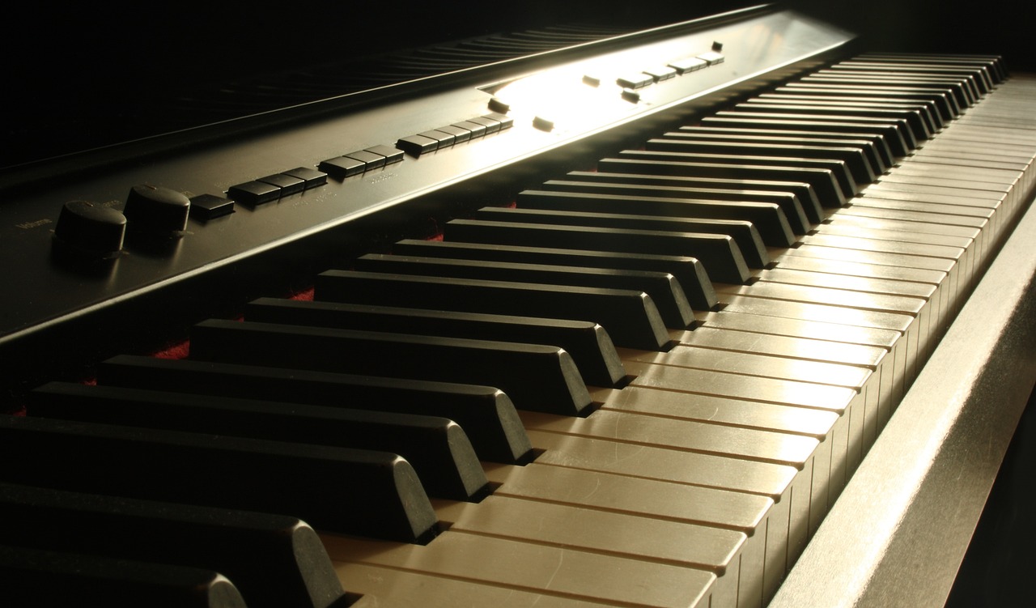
### How wide must the gripper open to fit around the rotary knob @ (91, 230)?
1.5 centimeters

### Estimate depth: the row of black button @ (454, 133).
a) 22.4 centimeters b) 48.0 centimeters
b) 48.0 centimeters

### I'd like the distance from the camera to the rotary knob @ (91, 230).
a) 60.6 centimeters b) 107.3 centimeters c) 34.2 centimeters
c) 34.2 centimeters

